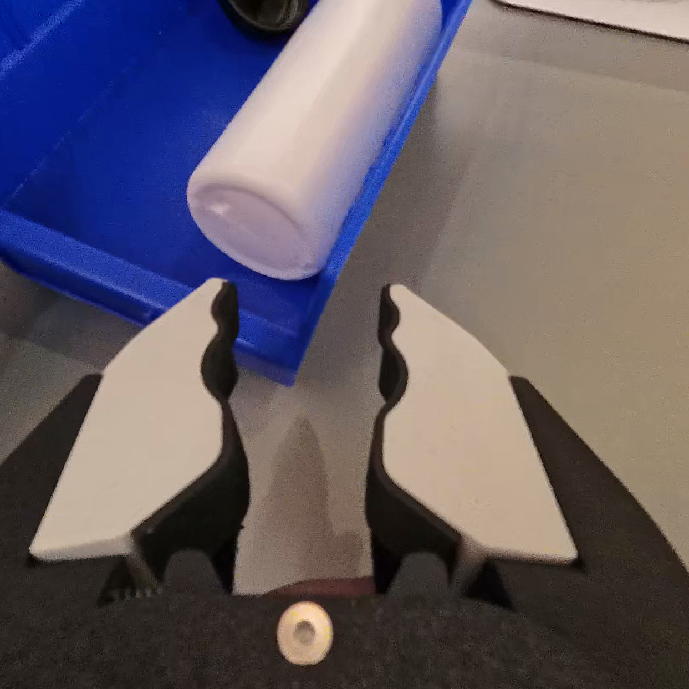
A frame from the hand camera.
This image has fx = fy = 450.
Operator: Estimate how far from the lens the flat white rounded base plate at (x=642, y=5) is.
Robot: 35.3 centimeters
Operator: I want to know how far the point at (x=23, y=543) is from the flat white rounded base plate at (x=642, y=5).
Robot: 49.6 centimeters
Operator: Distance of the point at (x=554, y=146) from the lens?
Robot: 29.0 centimeters
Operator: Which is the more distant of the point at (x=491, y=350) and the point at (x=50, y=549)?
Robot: the point at (x=491, y=350)
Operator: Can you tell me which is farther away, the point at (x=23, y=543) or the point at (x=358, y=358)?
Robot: the point at (x=358, y=358)
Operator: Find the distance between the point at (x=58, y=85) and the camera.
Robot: 23.4 centimeters
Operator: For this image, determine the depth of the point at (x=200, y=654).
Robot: 4.8 centimeters
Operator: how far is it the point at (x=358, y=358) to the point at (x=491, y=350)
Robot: 6.6 centimeters
